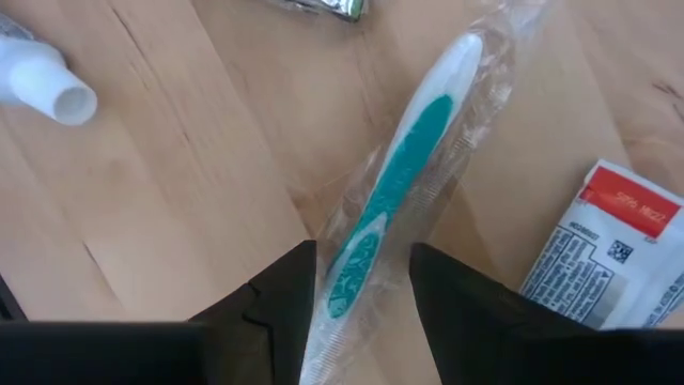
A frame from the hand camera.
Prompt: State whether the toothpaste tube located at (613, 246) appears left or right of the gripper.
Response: For the toothpaste tube located at (613, 246), it's right.

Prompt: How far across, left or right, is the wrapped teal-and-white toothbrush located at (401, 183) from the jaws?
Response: About 0.6 cm right, I think.

